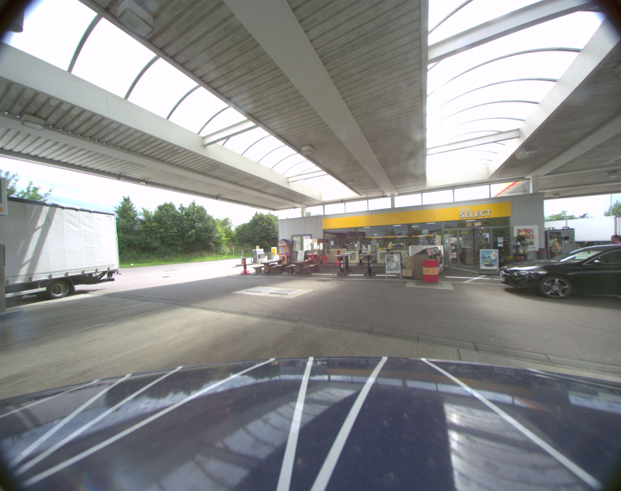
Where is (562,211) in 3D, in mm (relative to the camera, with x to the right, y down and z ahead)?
(85072, -12415, 73984)

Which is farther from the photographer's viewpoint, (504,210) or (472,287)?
(504,210)

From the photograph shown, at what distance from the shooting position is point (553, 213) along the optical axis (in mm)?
78114

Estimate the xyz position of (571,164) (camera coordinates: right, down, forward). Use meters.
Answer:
(11.73, -3.74, 9.83)

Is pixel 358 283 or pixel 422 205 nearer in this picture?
pixel 358 283

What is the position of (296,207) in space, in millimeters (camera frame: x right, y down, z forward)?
(-1316, -3413, 18522)

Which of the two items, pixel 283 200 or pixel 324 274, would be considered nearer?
pixel 324 274

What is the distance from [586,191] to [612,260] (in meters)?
15.7

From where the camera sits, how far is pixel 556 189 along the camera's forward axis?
48.3ft

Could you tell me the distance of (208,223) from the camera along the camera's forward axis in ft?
104

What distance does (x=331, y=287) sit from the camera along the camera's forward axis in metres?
9.52

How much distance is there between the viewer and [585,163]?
31.9 feet

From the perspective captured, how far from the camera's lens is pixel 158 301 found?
7.59 meters

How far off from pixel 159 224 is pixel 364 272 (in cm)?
3035

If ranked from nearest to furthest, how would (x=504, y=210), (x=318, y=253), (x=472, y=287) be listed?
(x=472, y=287)
(x=504, y=210)
(x=318, y=253)

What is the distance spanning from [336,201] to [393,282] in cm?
863

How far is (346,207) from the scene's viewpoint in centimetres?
1698

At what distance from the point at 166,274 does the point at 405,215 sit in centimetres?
1948

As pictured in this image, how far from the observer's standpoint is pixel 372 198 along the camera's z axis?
15.9 meters

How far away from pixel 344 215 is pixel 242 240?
2876 centimetres

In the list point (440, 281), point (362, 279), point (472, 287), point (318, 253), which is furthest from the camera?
point (318, 253)

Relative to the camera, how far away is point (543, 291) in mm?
5929

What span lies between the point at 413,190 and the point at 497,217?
4705mm
